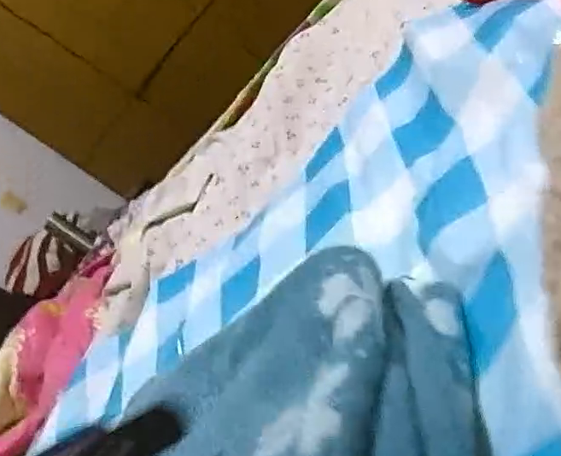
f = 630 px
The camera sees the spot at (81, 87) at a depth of 241.2 cm.
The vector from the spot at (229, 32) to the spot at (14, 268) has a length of 112.4 cm.
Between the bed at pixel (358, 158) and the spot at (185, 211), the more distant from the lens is the spot at (185, 211).
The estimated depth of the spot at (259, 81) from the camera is 124.4 cm.
